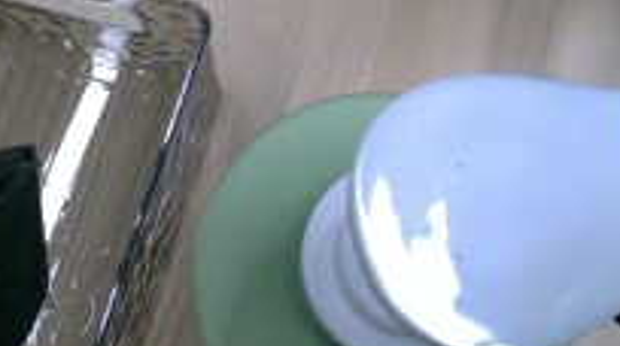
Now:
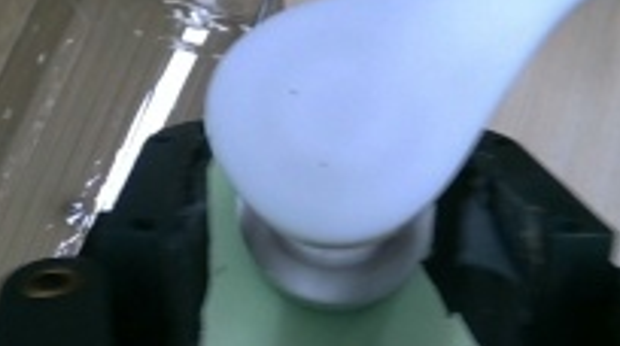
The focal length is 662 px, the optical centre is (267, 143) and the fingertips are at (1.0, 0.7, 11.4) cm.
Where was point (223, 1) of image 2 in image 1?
[147, 50]
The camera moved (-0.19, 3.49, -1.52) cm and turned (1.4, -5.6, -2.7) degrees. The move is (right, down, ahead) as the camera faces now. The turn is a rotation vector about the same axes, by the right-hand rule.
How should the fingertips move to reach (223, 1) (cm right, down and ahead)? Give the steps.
In image 1: (147, 50)
Lens distortion: small
Without the rotation = (147, 50) rotated by (-1.4, 5.6, 2.7) degrees = (217, 64)
Disparity in y = 64 - 1 = 63 px
Pixels from centre = 64 - 143 = -79 px
Depth = (focal length * move down - pixels from centre * move ahead) / disparity = (662 * 3.49 - (-79) * (-1.52)) / 63 = (2310.38 - 120.08) / 63 = 2190.3 / 63 = 34.8 cm
Right of the camera = (x - centre x) * depth / focal length = (223 - 267) * 34.8 / 662 = -2.3 cm
Down from the camera = (y - centre y) * depth / focal length = (1 - 143) * 34.8 / 662 = -7.5 cm
Offset = (right, down, depth) - fingertips = (-2.3, -7.5, 34.8) - (1.0, 0.7, 11.4) = (-3.3, -8.2, 23.4) cm
Between the fingers? no
